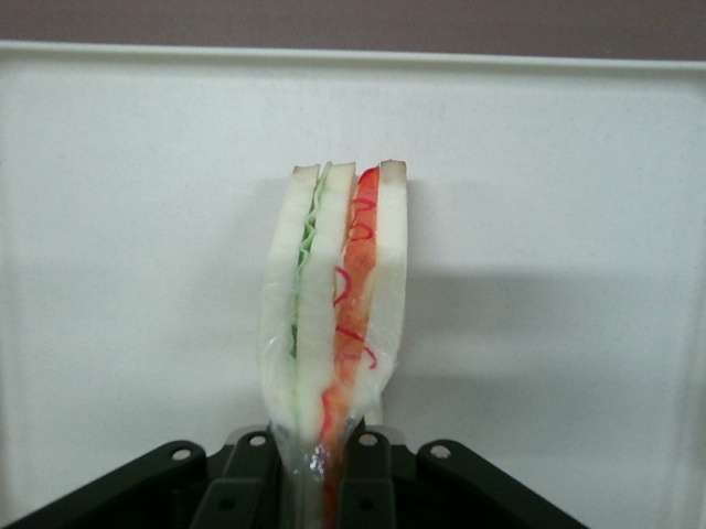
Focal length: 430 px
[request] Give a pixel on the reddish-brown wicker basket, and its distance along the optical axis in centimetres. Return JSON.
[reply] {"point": null, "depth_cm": null}
